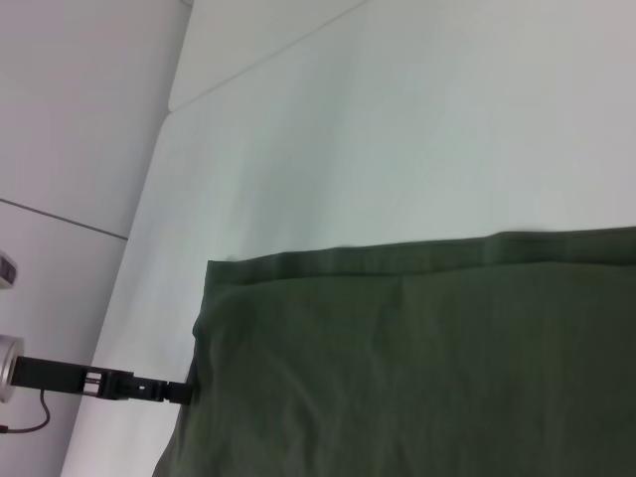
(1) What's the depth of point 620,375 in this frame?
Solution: 26.2 cm.
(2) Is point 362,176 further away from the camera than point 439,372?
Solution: Yes.
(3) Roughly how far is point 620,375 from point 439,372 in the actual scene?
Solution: 10.1 cm.
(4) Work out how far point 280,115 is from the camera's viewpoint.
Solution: 60.7 cm.
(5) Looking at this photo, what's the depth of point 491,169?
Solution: 36.1 cm.
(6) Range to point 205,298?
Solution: 60.1 cm.
